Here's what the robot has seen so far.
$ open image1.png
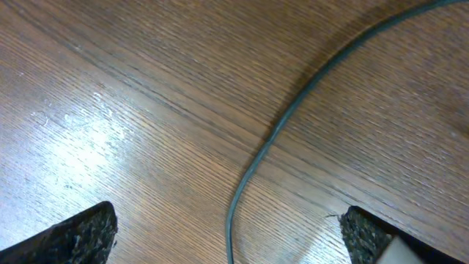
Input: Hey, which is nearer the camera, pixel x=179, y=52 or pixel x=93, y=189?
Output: pixel x=179, y=52
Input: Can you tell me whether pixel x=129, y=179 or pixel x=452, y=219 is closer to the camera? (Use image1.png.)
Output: pixel x=452, y=219
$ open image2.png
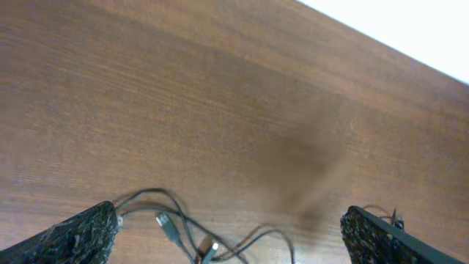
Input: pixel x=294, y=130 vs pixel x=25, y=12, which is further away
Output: pixel x=294, y=130
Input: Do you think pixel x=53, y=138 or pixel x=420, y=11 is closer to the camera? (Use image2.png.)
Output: pixel x=53, y=138
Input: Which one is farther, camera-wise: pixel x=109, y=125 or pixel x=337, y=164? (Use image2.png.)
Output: pixel x=337, y=164
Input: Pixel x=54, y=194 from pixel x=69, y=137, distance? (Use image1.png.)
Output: 0.054 m
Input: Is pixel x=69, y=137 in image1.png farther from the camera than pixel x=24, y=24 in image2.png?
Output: no
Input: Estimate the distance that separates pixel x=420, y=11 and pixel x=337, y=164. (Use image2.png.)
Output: 0.303 m
